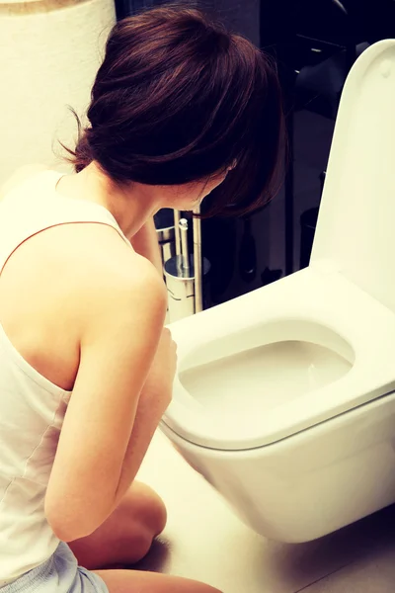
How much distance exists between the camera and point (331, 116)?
5.30ft

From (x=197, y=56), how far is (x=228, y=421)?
1.60ft

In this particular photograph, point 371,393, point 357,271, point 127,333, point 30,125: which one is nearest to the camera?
point 127,333

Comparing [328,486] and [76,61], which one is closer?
[328,486]

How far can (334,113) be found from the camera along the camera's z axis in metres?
1.58

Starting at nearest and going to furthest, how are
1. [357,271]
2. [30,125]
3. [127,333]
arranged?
[127,333]
[357,271]
[30,125]

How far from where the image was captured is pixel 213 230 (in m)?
1.77

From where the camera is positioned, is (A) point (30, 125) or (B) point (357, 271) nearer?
(B) point (357, 271)

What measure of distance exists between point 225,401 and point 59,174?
20.2 inches

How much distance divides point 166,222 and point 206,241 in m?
0.16

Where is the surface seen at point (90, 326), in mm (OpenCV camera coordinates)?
(-100, 28, 701)

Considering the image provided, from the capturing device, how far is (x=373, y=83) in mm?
1192

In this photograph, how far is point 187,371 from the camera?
120cm

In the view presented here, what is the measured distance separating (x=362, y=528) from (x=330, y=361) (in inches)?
12.7

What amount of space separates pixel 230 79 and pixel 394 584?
0.91m

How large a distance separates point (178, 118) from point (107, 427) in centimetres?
31

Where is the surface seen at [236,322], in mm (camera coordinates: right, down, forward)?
(64, 43, 1229)

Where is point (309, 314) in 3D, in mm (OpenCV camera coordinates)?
(187, 30, 1252)

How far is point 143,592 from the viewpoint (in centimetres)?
95

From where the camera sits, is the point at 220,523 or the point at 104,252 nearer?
the point at 104,252

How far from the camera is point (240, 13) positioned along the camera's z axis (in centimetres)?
159

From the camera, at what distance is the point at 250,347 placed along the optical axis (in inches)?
49.5

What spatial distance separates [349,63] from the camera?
4.61 ft
